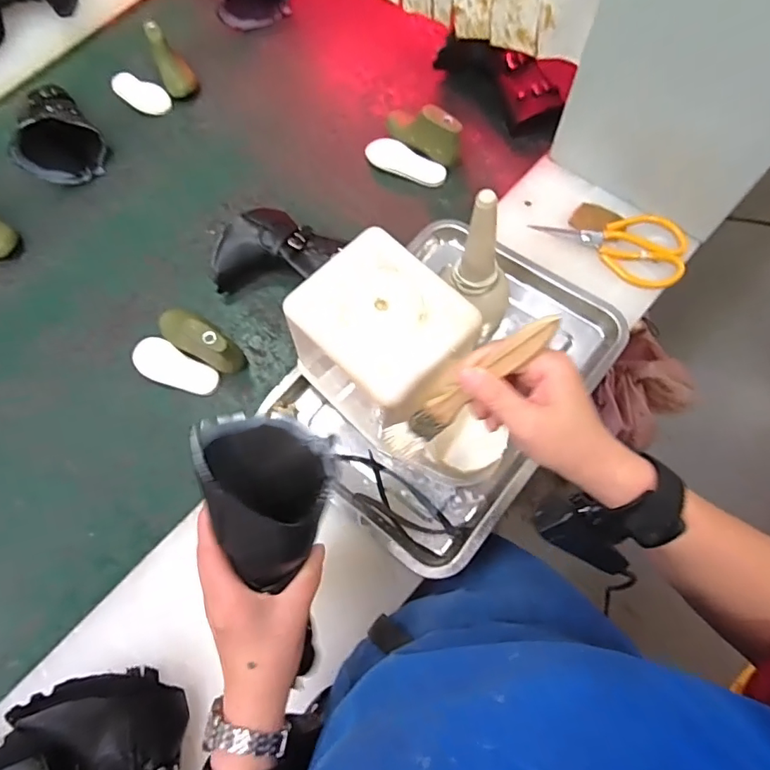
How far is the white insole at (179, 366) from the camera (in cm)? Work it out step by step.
Opposite edges: (134, 346), (213, 393)
Physical span across the line of sight ≈ 12.6 cm
Span in pixels = sqrt((213 - 134)^2 + (393 - 346)^2) = 92 px
Focal length ≈ 500 px
Depth = focal length * physical span / span in pixels = 500 * 12.6 / 92 = 68.5 cm
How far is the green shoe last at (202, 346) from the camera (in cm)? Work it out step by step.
Opposite edges: (160, 315), (245, 368)
Physical span across the line of sight ≈ 13.4 cm
Span in pixels = sqrt((245 - 160)^2 + (368 - 315)^2) = 100 px
Depth = focal length * physical span / span in pixels = 500 * 13.4 / 100 = 67.0 cm
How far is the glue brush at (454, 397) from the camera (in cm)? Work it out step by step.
Opposite edges: (388, 449), (554, 316)
Physical span across the line of sight ≈ 14.0 cm
Span in pixels = sqrt((554 - 388)^2 + (449 - 316)^2) = 213 px
Depth = focal length * physical span / span in pixels = 500 * 14.0 / 213 = 32.9 cm
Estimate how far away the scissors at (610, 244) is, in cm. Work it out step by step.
Opposite edges: (529, 226), (690, 250)
Physical span across the line of sight ≈ 20.9 cm
Span in pixels = sqrt((690 - 529)^2 + (250 - 226)^2) = 163 px
Depth = focal length * physical span / span in pixels = 500 * 20.9 / 163 = 64.1 cm
